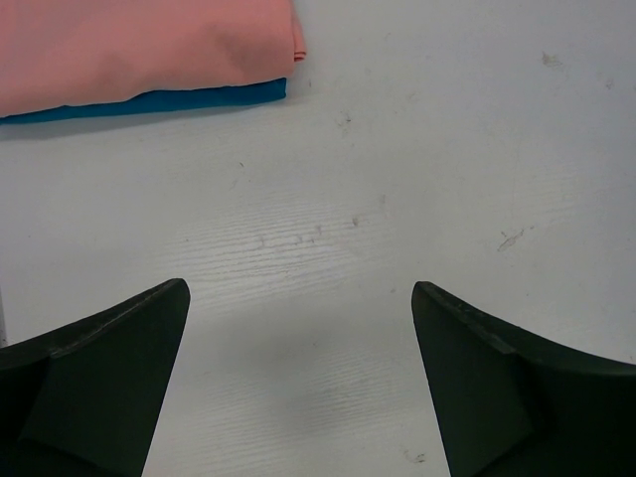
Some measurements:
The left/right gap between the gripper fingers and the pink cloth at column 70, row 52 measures 15.3 cm left.
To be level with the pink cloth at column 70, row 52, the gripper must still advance 17.0 cm.
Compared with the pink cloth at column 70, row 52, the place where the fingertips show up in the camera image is lower.
